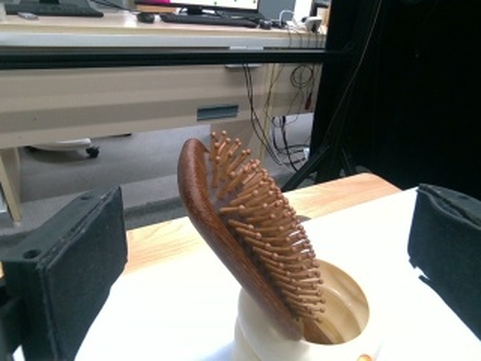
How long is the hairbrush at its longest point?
0.118m
